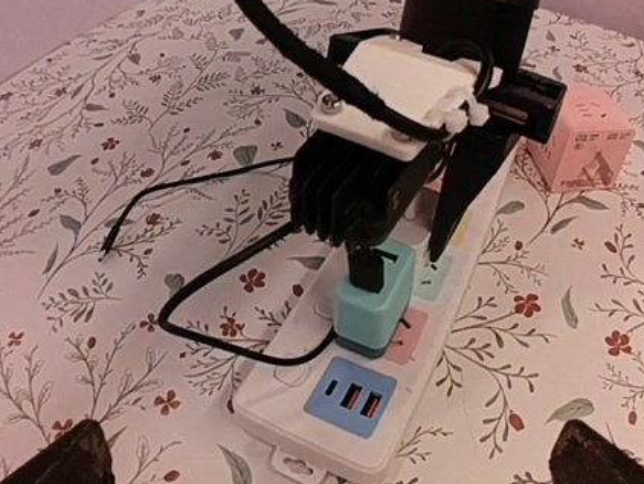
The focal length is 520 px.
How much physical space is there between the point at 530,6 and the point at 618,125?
0.188 m

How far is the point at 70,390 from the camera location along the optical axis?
268 millimetres

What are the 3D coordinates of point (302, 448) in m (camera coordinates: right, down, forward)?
(-0.009, 0.092, 0.221)

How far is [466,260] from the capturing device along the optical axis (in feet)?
0.946

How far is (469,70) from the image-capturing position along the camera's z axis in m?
0.169

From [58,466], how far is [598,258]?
337mm

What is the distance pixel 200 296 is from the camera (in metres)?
0.312

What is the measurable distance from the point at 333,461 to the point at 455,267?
0.128 metres

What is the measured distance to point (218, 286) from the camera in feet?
1.041

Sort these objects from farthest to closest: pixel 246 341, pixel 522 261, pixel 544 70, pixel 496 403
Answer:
pixel 544 70
pixel 522 261
pixel 246 341
pixel 496 403

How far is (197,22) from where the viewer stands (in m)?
0.575

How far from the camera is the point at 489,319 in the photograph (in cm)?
29.5

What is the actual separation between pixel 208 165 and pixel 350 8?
31.9 cm

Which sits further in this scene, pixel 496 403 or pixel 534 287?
pixel 534 287

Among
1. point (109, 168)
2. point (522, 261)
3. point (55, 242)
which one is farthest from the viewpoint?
point (109, 168)

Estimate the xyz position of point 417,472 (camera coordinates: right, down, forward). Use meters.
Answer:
(0.046, 0.114, 0.238)

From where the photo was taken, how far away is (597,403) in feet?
0.829

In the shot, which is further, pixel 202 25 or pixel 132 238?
pixel 202 25

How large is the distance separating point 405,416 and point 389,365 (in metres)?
0.027

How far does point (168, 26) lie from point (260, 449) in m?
0.511

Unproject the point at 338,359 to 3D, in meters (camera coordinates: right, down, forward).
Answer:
(0.008, 0.057, 0.249)

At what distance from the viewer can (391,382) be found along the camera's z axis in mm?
239

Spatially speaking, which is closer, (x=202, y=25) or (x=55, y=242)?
(x=55, y=242)
